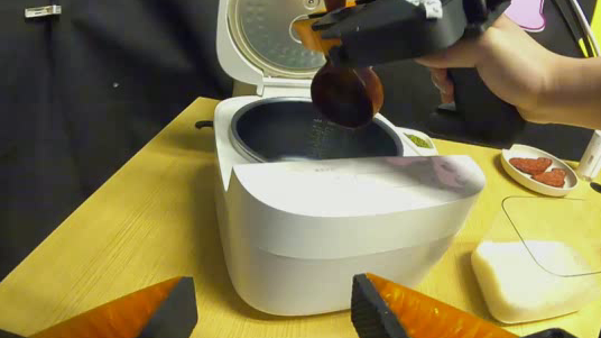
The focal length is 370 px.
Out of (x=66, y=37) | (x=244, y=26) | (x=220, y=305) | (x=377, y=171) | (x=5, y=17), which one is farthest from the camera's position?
(x=66, y=37)

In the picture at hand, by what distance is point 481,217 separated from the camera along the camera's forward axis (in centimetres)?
55.8

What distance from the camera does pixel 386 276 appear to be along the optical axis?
0.313 meters

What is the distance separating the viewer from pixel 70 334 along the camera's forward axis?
0.090 metres

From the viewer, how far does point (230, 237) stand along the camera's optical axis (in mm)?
307

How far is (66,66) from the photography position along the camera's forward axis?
0.706 m

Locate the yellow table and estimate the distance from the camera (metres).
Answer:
(111, 247), 0.383 metres

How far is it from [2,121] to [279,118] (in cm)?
65.0

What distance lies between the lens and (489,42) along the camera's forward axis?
0.605ft

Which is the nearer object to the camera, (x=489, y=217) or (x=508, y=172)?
(x=489, y=217)

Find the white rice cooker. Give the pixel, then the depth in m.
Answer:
(335, 218), 0.239 m

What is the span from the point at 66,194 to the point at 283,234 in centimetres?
89.9

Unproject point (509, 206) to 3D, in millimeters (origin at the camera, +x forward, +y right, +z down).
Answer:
(410, 272, 63)

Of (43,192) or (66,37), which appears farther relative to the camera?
(43,192)

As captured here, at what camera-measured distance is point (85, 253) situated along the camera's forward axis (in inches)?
14.28

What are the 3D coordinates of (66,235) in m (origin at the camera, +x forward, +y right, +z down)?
(0.377, -0.289, 0.106)

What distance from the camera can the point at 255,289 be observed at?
0.302m

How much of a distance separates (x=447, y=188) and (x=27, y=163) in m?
0.899

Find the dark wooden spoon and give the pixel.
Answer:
(345, 93)

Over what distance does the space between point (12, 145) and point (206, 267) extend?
64.1 cm

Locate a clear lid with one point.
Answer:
(560, 229)
